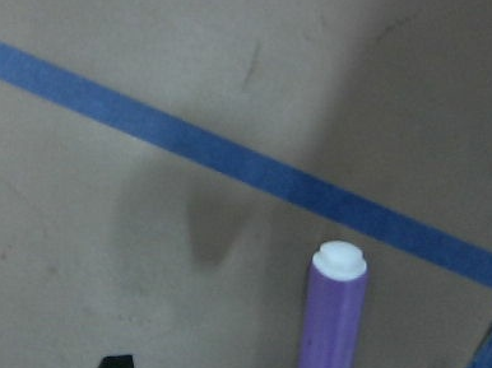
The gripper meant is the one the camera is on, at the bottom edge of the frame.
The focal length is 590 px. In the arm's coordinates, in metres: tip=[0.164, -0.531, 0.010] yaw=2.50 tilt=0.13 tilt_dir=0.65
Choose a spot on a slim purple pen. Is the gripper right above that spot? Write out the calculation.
Slim purple pen: at (329, 355)
Where the gripper would land: (310, 341)
Offset right in the image ≈ 0.006 m
Offset up in the image ≈ -0.004 m
Image right, in the arm's axes = (cos(yaw), sin(yaw)) = (cos(2.50), sin(2.50)) = (-0.801, 0.598)
Image up, in the arm's axes = (-sin(yaw), cos(yaw)) = (-0.598, -0.801)
Move = offset right × image right + offset up × image up = 0.006 × (-0.801, 0.598) + (-0.004) × (-0.598, -0.801) = (-0.002, 0.007) m
Goal = tip + move = (0.164, -0.531) + (-0.002, 0.007) = (0.162, -0.524) m
Distance to move = √((-0.002)² + 0.007²) = 0.007 m
Lined up (within 0.02 m)? 0.007 < 0.02, so yes
